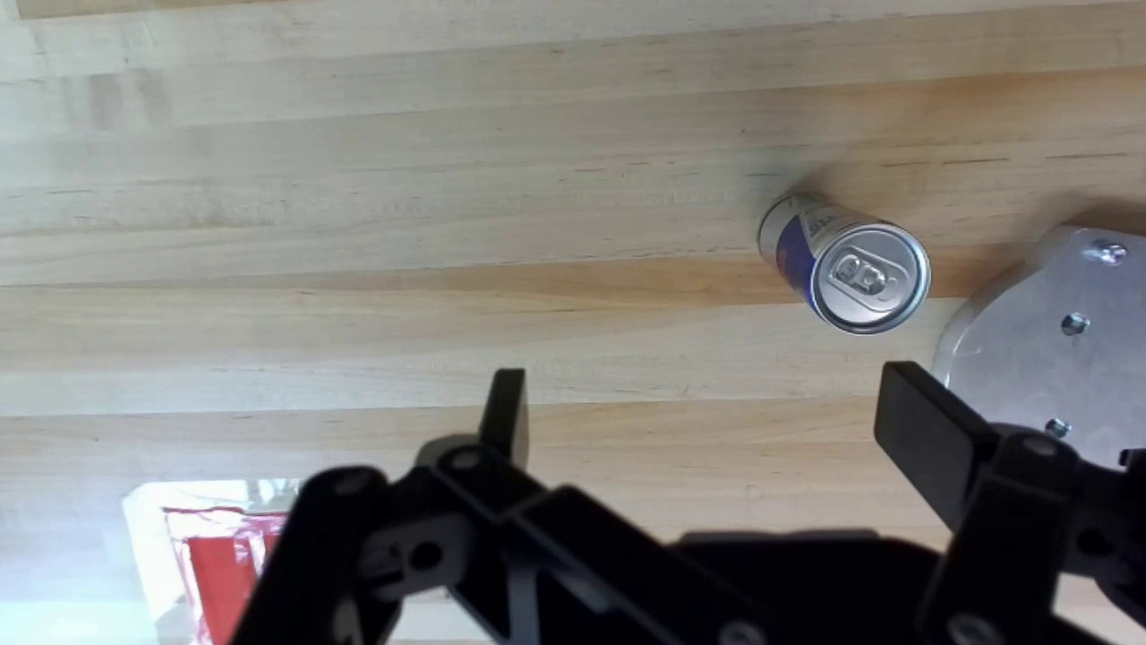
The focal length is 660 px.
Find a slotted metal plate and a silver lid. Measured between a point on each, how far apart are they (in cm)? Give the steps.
Slotted metal plate: pixel (1048, 371), depth ≈ 41.7 cm
Silver lid: pixel (881, 300), depth ≈ 29.3 cm
Offset across the image ≈ 16.9 cm
Depth offset = 41.7 − 29.3 = 12.4 cm
Total distance = √(offset across the image² + depth offset²) = √(16.9² + 12.4²) = 21.0 cm
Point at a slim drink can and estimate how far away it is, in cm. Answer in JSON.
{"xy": [847, 263], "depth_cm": 28.9}
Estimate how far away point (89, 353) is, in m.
0.49
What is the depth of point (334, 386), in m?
0.49
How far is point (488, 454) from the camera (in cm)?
11.7
